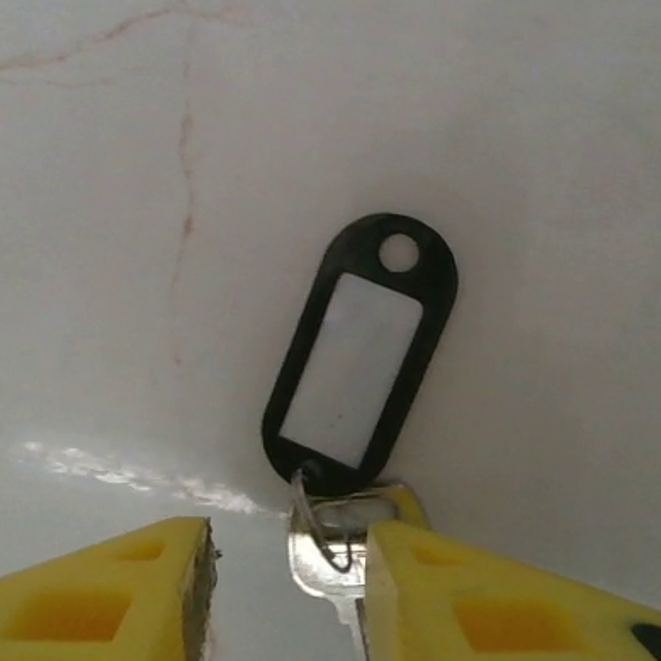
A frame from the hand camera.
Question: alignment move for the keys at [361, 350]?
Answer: right by 1.2 cm, up by 1.7 cm

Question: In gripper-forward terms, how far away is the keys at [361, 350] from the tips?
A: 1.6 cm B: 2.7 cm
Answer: B

